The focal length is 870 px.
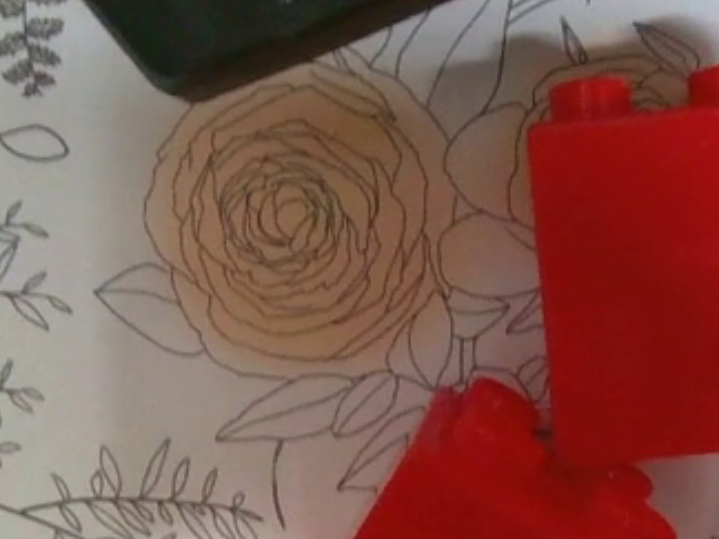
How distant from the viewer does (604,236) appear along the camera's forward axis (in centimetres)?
9.2

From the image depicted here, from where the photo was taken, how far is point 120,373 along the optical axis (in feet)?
0.392

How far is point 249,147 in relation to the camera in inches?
4.49

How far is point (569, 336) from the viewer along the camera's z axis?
0.093 m

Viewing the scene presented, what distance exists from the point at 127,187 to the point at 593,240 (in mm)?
61

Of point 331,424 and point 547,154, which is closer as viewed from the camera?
point 547,154

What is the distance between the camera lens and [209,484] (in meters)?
0.118

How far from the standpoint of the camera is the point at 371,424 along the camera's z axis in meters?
0.114

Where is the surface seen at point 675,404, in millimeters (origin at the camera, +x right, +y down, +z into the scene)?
(35, 15, 91)

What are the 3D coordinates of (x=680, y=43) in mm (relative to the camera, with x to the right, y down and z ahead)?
(39, -28, 103)

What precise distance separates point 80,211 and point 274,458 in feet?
0.135

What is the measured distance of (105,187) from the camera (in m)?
0.118

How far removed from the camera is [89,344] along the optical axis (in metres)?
0.120

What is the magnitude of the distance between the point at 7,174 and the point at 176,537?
0.175 feet

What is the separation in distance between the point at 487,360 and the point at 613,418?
2.2cm

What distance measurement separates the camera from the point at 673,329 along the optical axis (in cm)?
9.1

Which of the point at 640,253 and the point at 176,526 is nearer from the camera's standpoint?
the point at 640,253

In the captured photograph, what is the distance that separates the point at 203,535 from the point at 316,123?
0.188 feet

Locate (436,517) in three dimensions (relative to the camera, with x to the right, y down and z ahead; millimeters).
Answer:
(8, 27, 93)

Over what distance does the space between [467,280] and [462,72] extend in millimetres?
26
